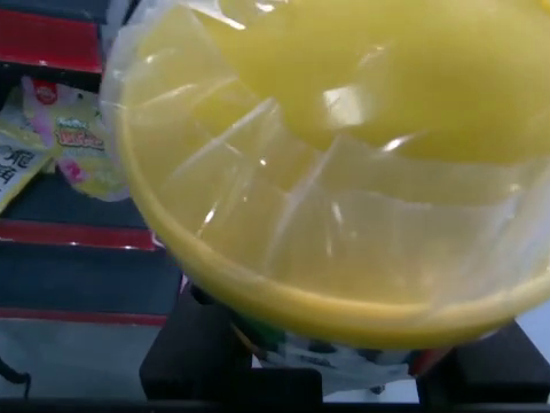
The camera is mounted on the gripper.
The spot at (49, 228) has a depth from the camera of 27 in.
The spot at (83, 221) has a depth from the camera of 27 in.
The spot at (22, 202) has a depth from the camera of 27 in.
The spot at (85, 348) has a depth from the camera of 40 in.
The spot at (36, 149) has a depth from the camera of 28 in.
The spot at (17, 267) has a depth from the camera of 40 in.
